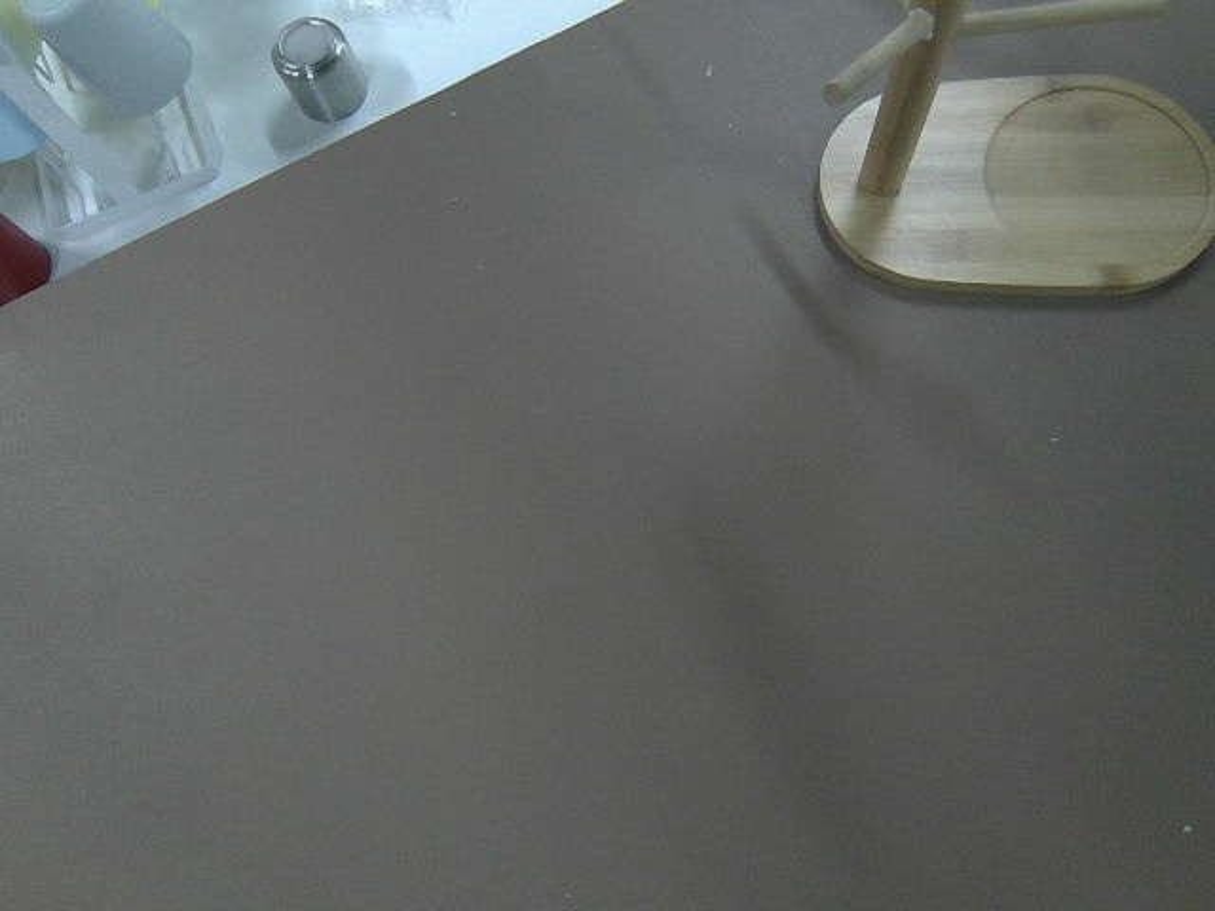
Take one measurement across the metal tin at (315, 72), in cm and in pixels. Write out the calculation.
Actual size ≈ 5.6 cm
Edges: (286, 87), (354, 53)
Size in the image = sqrt((354 - 286)^2 + (87 - 53)^2) = 76 px
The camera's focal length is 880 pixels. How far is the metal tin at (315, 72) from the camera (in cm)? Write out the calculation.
Depth = focal length * actual size / size in the image = 880 * 5.6 / 76 = 64.8 cm
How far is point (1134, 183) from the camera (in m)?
0.487
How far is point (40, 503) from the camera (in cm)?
49.7
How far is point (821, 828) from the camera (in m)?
0.411
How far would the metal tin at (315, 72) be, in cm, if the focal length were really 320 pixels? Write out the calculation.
Depth = focal length * actual size / size in the image = 320 * 5.6 / 76 = 23.6 cm
